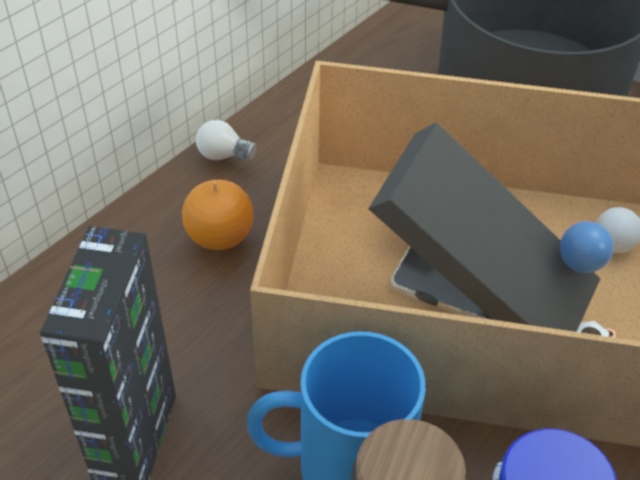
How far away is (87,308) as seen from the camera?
1.779 ft

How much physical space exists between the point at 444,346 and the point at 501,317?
0.086 metres

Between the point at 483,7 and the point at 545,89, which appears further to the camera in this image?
the point at 483,7

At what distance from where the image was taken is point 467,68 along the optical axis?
2.937 ft

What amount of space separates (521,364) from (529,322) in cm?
6.3

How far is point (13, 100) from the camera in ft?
2.570

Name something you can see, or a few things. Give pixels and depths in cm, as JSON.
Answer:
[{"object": "box", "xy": [112, 354], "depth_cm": 54.8}]

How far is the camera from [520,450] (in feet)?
1.911

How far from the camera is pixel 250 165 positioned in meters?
0.896

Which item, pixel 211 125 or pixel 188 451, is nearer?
pixel 188 451

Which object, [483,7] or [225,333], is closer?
[225,333]

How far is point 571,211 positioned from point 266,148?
29.5 cm

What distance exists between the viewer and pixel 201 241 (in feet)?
2.613

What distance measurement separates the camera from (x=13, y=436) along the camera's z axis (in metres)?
0.697

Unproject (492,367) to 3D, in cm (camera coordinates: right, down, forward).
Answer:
(12.1, 8.9, 65.6)

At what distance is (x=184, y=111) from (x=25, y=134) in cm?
20.3

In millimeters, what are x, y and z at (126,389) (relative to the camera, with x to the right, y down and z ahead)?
(-121, 94, 586)

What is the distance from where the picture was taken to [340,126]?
85.6 cm
